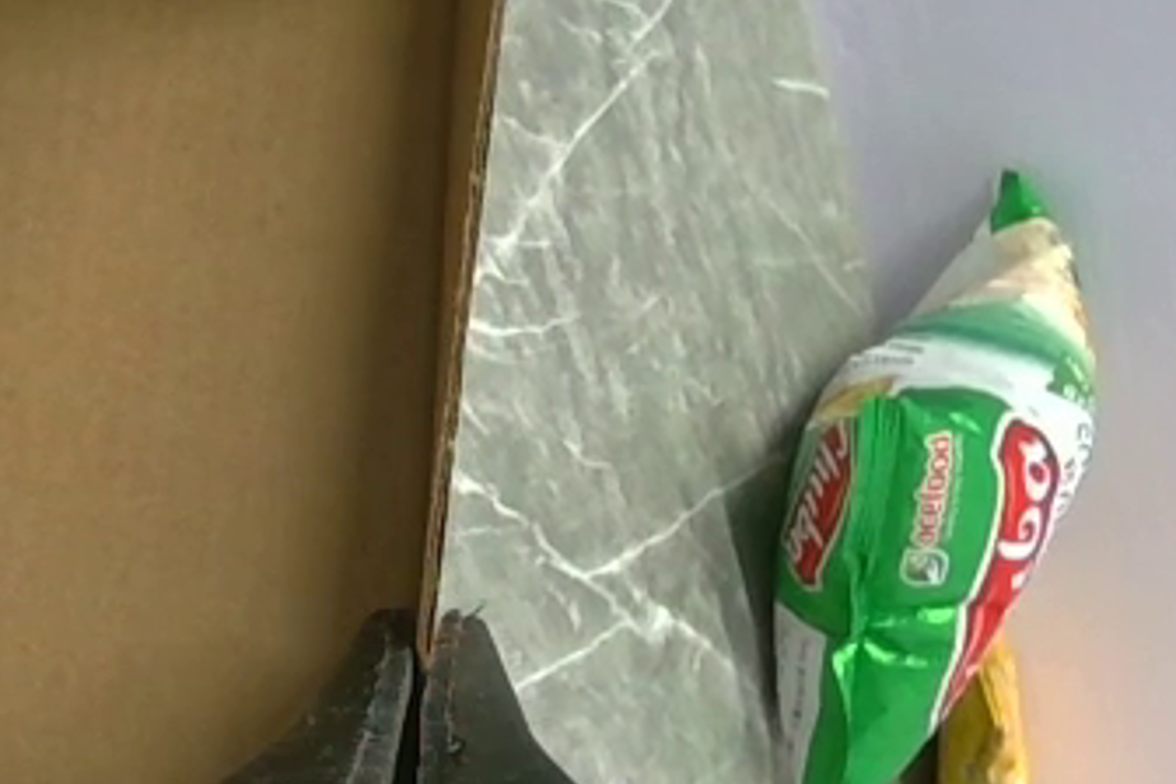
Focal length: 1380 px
- Once the photo is flipped left to right, which side of the frame holds the green chip bag at (946,446), right or left?
- Left
- To get the green chip bag at (946,446) out of the picture by the longest sideways route, do I slide it right or left?
- Left
